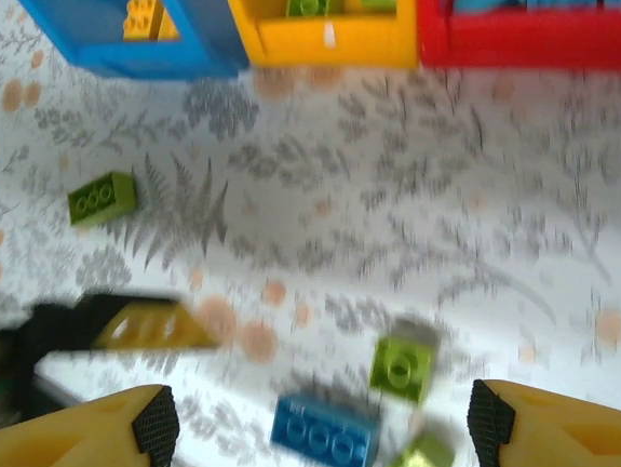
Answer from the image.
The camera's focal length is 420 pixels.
Compute the depth of the spot at pixel x=233, y=228 in camera coordinates. (in centimetres) A rough figure will do. Reply in plain English.

As far as I can tell, the spot at pixel x=233, y=228 is 32 cm from the camera.

Distance of the spot at pixel x=2, y=16 from the lens (centimetres)? A rough figure will do. Reply in plain English.

The distance between the lens and the spot at pixel x=2, y=16 is 51 cm.

What's the 3D distance the spot at pixel x=2, y=16 to the spot at pixel x=377, y=57 (centimetres)? A rough figure will do. Reply in plain English.

The spot at pixel x=377, y=57 lies at a distance from the spot at pixel x=2, y=16 of about 51 cm.

From the camera, how far is the spot at pixel x=611, y=237 (centimetres)? A rough figure will do. Reply in plain English.

Relative to the camera, the spot at pixel x=611, y=237 sits at a depth of 21 cm.

What's the distance from my viewpoint to the spot at pixel x=390, y=423 (centimetres)? A rough figure will do. Reply in plain English.

The picture puts the spot at pixel x=390, y=423 at a depth of 26 cm.

The spot at pixel x=233, y=228 to the spot at pixel x=270, y=388, how far (centimetres)? A rough figure will do. Reply in plain English.

The vector from the spot at pixel x=233, y=228 to the spot at pixel x=270, y=388 has a length of 12 cm.

Measure the straight-line distance from the spot at pixel x=611, y=237 to the spot at pixel x=421, y=408. (in centimetres) A rough figure will do. Reply in plain English.

The segment joining the spot at pixel x=611, y=237 and the spot at pixel x=421, y=408 has a length of 14 cm.

I want to know how far the spot at pixel x=421, y=408 is from the camera. (in centimetres) A rough figure will do. Reply in plain English.

As far as I can tell, the spot at pixel x=421, y=408 is 25 cm from the camera.

